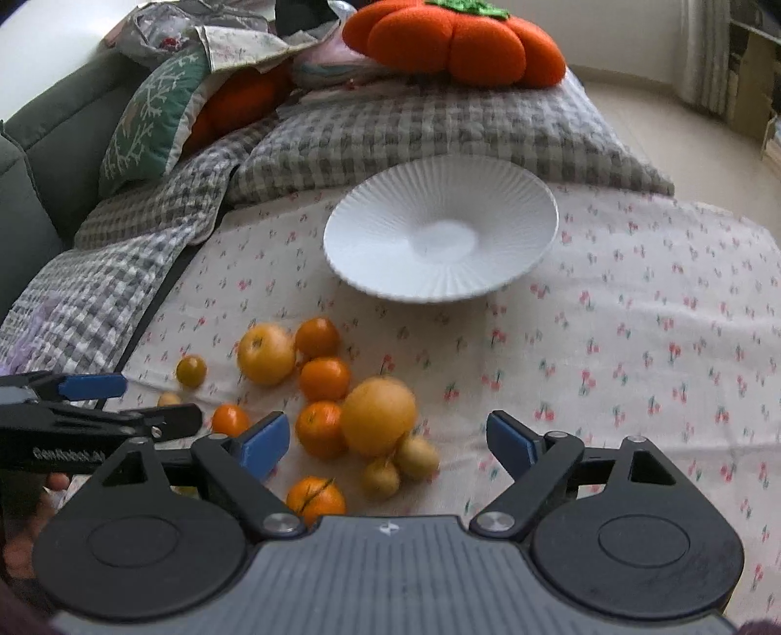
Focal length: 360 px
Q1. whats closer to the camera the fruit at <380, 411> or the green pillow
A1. The fruit, by the look of it.

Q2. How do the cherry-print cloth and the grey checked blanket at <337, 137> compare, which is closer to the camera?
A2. The cherry-print cloth.

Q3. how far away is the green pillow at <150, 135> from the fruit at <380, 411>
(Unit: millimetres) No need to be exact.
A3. That's roughly 593 millimetres.

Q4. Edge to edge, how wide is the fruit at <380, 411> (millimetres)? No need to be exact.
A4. 52 millimetres

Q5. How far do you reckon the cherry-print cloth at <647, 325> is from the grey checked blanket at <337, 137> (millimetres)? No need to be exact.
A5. My estimate is 416 millimetres.

